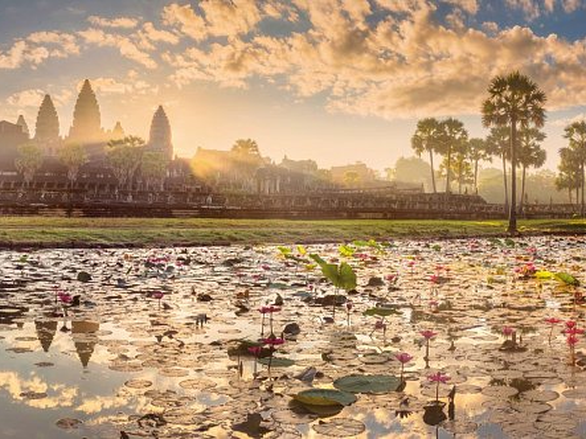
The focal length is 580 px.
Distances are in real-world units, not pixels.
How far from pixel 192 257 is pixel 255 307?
29.4ft

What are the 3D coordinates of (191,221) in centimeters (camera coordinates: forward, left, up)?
(3432, 597, -12)

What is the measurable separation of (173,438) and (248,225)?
29856 millimetres

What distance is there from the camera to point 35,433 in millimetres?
3701

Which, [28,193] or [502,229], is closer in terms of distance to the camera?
[502,229]

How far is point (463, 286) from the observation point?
35.7 feet

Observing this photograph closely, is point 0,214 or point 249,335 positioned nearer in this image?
point 249,335

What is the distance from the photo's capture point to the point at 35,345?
600 centimetres

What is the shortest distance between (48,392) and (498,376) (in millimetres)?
3637

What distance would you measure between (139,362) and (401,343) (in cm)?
271

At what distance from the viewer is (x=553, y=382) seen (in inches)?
186

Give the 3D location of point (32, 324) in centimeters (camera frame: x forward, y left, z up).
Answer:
(707, 314, -127)

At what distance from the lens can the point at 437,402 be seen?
4.23m

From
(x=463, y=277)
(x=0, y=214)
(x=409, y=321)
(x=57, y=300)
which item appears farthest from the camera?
(x=0, y=214)

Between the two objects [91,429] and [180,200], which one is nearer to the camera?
[91,429]

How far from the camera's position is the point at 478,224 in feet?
155

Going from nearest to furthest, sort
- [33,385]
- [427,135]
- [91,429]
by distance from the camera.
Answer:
[91,429] → [33,385] → [427,135]

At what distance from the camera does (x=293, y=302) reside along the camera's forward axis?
9.03 metres

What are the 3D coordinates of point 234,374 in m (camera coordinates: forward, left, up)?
(4.97, 0.49, -1.32)

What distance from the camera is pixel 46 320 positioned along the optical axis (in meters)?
7.33

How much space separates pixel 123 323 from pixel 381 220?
4122 cm

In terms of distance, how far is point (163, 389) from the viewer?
4596mm

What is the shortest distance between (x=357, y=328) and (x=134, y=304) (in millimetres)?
3503
